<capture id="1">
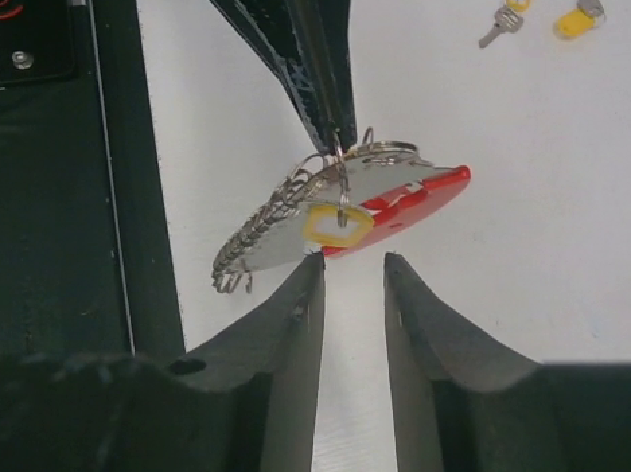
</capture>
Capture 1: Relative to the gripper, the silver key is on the right.
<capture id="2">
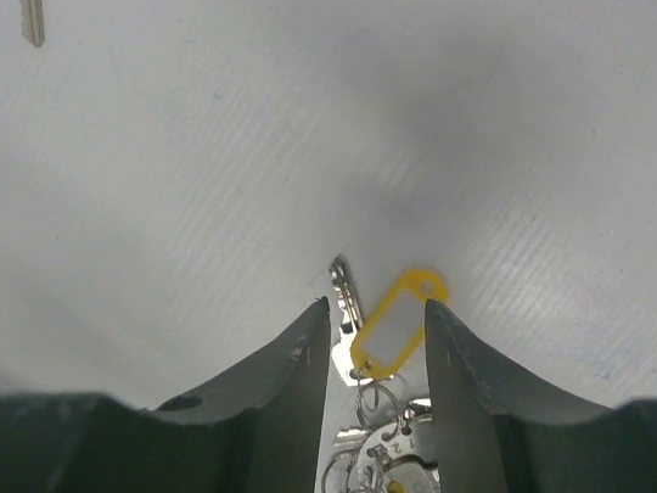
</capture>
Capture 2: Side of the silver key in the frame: left.
